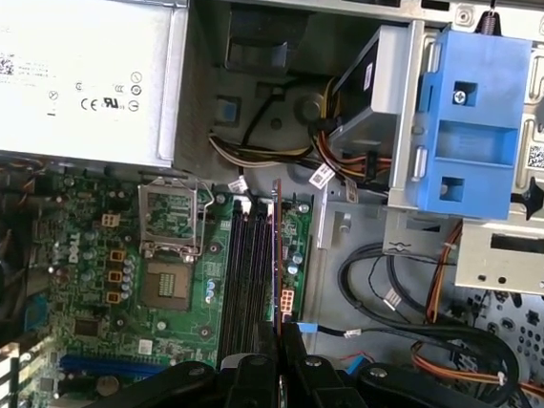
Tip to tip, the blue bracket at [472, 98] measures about 8.2 centimetres.
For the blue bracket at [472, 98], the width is 4.1 centimetres.
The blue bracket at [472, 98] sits 17.2 centimetres from the camera.
